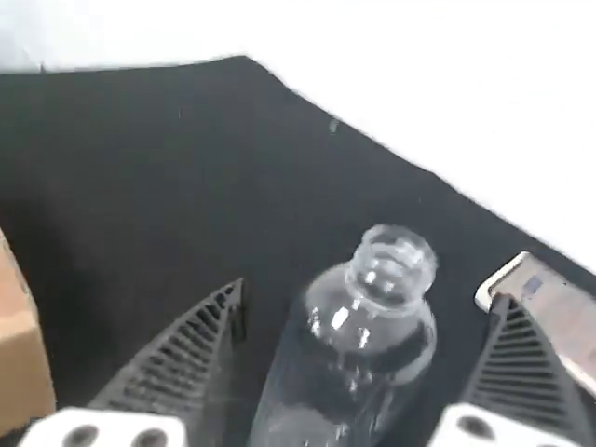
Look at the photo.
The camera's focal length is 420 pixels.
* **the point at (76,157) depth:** 264 millimetres.
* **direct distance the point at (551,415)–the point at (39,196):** 249 millimetres.
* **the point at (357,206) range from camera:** 295 millimetres.
